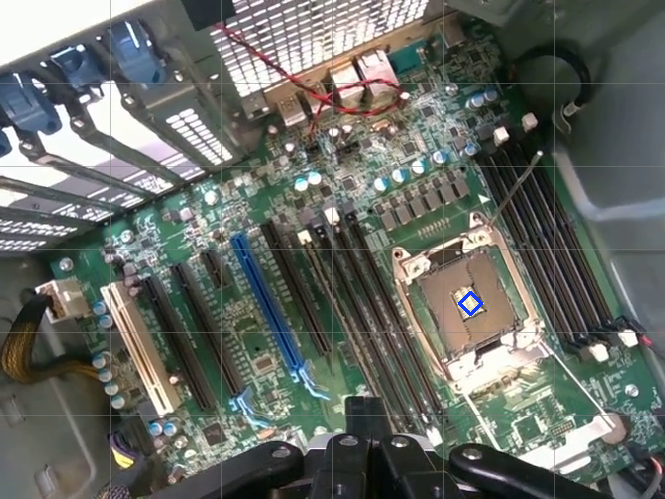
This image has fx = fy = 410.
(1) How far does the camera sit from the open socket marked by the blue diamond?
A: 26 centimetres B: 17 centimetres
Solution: A
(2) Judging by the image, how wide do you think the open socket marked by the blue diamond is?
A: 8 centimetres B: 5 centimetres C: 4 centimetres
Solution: A
